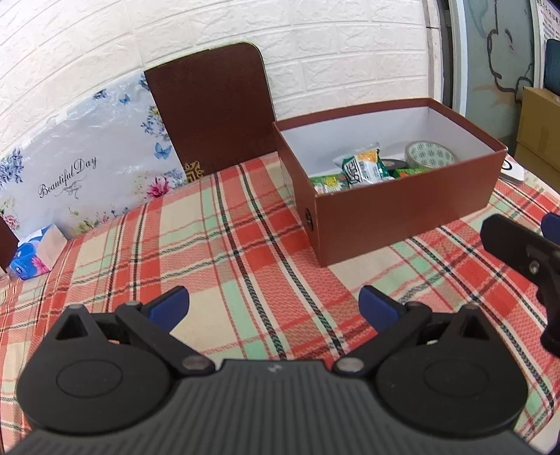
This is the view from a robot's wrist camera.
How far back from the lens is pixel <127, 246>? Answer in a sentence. Pixel <127, 246> sits 39.1 cm from the camera.
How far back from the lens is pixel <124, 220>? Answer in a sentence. Pixel <124, 220> has a depth from the camera of 45.2 cm.
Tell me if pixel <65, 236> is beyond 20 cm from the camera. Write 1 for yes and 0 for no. 1
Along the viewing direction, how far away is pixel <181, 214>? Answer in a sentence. Seen from the camera, pixel <181, 214> lies at a depth of 42.5 cm.
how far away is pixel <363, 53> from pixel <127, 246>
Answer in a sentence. A straight line from pixel <127, 246> to pixel <363, 53> would be 63.2 cm long.
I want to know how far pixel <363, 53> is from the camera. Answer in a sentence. Pixel <363, 53> has a depth from the camera of 47.6 cm.
